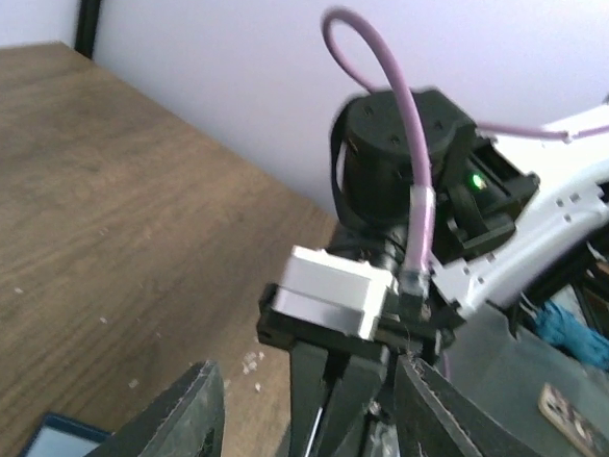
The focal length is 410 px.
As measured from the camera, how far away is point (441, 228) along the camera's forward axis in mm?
280

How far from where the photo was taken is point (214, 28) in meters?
0.750

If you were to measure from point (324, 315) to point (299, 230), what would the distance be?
547mm

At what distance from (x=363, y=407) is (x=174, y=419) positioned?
15.1 centimetres

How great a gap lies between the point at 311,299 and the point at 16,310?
370 millimetres

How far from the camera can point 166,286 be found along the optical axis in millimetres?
493

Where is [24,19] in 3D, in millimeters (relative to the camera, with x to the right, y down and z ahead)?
(-485, -362, 708)

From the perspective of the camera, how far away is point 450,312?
1.479 ft

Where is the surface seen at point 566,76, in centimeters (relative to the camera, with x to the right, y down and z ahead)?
(39.4, -22.8, 60.8)

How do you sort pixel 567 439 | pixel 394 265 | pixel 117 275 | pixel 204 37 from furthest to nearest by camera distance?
pixel 204 37
pixel 567 439
pixel 117 275
pixel 394 265

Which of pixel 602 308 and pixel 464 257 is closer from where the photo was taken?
pixel 464 257

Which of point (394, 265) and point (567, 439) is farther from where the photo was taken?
point (567, 439)

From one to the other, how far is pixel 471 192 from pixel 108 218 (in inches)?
17.58

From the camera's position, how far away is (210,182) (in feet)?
2.251

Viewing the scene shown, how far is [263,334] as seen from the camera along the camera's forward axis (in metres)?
0.224

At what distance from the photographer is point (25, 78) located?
2.170 ft

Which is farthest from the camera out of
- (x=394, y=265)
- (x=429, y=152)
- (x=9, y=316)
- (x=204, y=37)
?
(x=204, y=37)

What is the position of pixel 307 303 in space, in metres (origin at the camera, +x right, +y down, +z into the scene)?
(0.001, 0.030, 0.161)

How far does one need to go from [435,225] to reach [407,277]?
0.412ft

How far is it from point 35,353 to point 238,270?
25.9cm

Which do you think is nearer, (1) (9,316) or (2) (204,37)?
(1) (9,316)

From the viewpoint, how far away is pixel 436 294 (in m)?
0.463

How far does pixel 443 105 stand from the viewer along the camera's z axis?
22.3 centimetres
